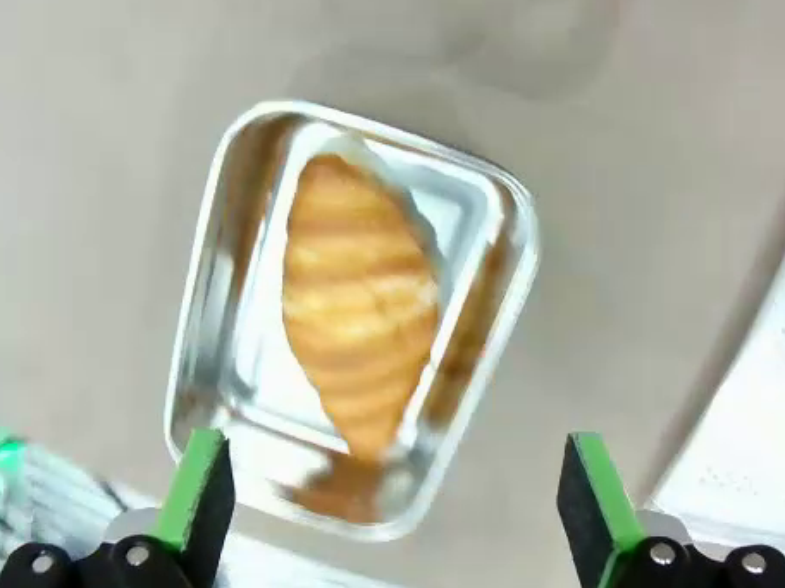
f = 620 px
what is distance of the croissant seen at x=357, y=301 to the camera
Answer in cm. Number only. 25.5
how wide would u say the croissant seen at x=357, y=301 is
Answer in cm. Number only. 6.7
